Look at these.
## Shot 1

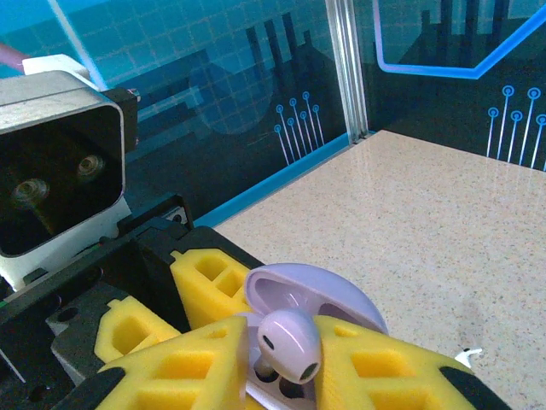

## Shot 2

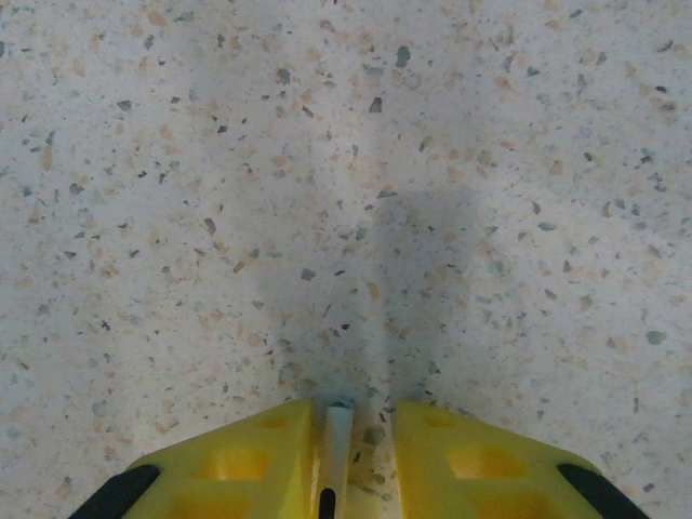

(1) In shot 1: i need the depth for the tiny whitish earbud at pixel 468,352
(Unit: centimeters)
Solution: 34.4 centimetres.
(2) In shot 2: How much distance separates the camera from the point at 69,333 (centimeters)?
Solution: 10.3 centimetres.
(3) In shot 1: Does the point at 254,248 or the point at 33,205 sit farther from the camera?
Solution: The point at 254,248.
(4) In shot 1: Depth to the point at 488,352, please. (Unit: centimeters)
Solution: 34.7 centimetres.
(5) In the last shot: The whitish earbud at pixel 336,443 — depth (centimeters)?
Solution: 9.2 centimetres.
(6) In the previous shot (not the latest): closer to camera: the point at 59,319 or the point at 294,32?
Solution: The point at 59,319.
